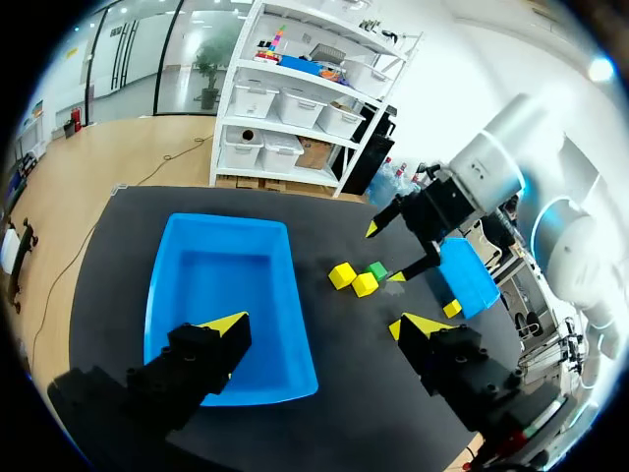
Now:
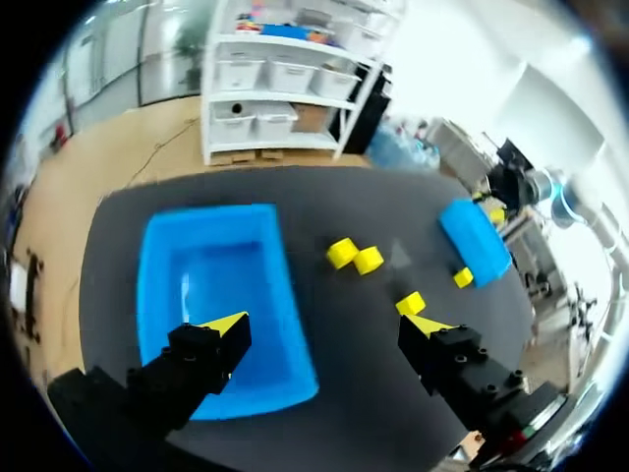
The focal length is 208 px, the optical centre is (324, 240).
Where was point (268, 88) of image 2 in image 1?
[279, 119]
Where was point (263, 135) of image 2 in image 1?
[269, 165]
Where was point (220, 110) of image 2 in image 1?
[231, 134]
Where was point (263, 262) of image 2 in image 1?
[269, 275]
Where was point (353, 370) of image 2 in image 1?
[346, 383]
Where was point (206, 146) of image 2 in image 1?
[214, 167]
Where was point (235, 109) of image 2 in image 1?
[246, 135]
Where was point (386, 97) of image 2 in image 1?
[390, 140]
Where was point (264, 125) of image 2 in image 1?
[271, 155]
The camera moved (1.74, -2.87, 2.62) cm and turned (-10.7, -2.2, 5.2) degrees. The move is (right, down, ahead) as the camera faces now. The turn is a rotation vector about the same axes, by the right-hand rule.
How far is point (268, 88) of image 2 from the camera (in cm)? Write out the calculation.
In image 1: (279, 119)
Lens distortion: too large to triangulate
Estimated depth ≈ 107.0 cm
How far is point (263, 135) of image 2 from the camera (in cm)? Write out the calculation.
In image 1: (269, 165)
Lens distortion: too large to triangulate
Estimated depth ≈ 132.0 cm
